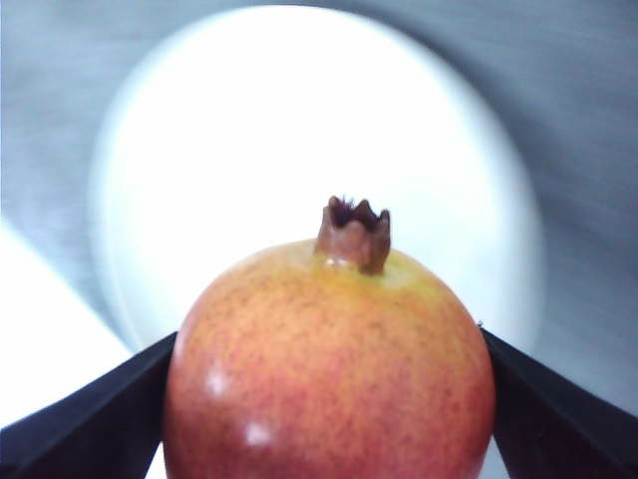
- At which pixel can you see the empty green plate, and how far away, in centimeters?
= empty green plate not found
- Estimate the camera's range to the pomegranate at (328, 369). [centimeters] A rough figure will do. Just the number.
= 8
- Give the depth of the spot at (545, 126) relative to the camera. [centimeters] A rough figure will do. Just the number.
= 18
- how far away is the plate at (298, 120) from the camera in this shot
[centimeters] A rough figure will do. Just the number.
= 21
- Depth reading at the spot at (522, 231) (centimeters)? A rough figure will do. Just the number.
= 19
